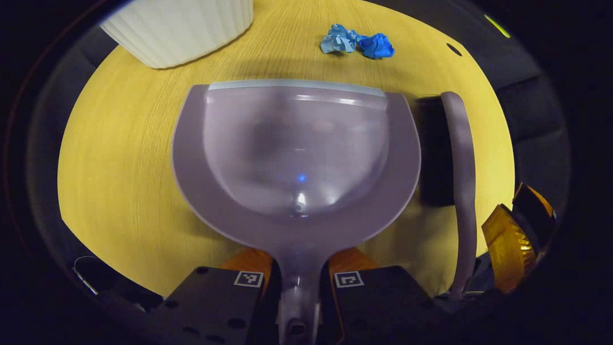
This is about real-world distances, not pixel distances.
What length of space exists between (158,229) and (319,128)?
0.203m

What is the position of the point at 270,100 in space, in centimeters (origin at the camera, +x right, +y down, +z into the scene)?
(-3.2, -7.5, 15.0)

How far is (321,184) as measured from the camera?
15.1cm

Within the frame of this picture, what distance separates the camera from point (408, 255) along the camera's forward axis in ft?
0.538

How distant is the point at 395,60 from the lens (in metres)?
0.191

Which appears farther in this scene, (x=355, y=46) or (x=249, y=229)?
(x=355, y=46)

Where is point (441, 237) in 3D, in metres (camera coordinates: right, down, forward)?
(0.177, 0.096, 0.172)

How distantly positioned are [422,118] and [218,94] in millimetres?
234

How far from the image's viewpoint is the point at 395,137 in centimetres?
15.3

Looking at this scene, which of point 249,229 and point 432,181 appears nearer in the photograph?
point 249,229

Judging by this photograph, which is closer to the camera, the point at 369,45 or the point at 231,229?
the point at 231,229

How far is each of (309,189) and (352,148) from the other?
0.185 feet

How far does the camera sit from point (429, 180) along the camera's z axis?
17.2 cm

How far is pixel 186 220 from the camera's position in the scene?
0.455ft

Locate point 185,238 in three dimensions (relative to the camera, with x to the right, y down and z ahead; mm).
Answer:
(-118, 74, 136)

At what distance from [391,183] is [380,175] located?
0.015 metres

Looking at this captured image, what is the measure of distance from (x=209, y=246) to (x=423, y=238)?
23.1cm

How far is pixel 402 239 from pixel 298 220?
120 millimetres

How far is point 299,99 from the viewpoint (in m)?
0.153

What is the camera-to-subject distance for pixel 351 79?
177 mm

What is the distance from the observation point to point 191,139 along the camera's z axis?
131 millimetres
